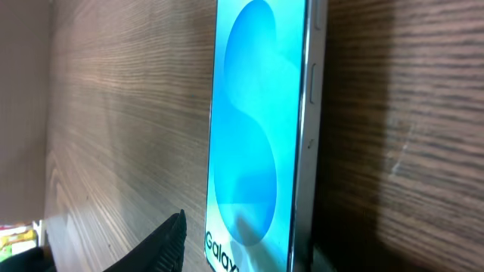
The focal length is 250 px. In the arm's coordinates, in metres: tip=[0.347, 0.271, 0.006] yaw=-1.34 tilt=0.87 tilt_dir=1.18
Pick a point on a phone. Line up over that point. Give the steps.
Phone: at (271, 30)
Spot straight below the gripper: (239, 224)
Offset right in the image ≈ 0.016 m
Offset up in the image ≈ 0.070 m
Image right, in the arm's axes = (cos(yaw), sin(yaw)) = (cos(-1.34), sin(-1.34)) = (0.229, -0.973)
Image up, in the arm's axes = (-sin(yaw), cos(yaw)) = (0.973, 0.229)
Move = offset right * image right + offset up * image up = 0.016 * (0.229, -0.973) + 0.070 * (0.973, 0.229) = (0.072, 0.000) m
New position = tip + move = (0.347, 0.271) + (0.072, 0.000) = (0.419, 0.271) m
Length of the move = sqrt(0.072^2 + 0.000^2) = 0.072 m
Already lined up (within 0.02 m)? 0.072 >= 0.02, so no
